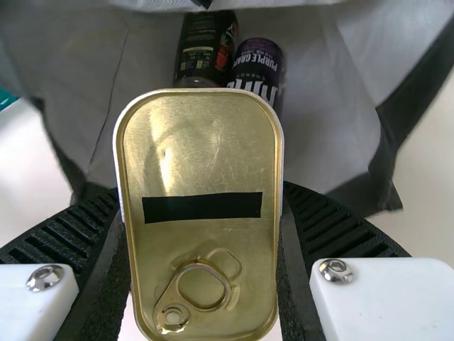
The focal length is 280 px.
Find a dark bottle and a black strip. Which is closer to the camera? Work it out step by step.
Dark bottle: at (206, 46), depth ≈ 30.0 cm
Black strip: at (201, 207), depth ≈ 9.5 cm
Compare the depths: 9.5 < 30.0
Closer: black strip
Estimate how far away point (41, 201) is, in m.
0.34
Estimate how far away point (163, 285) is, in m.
0.10
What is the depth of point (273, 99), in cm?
28.2
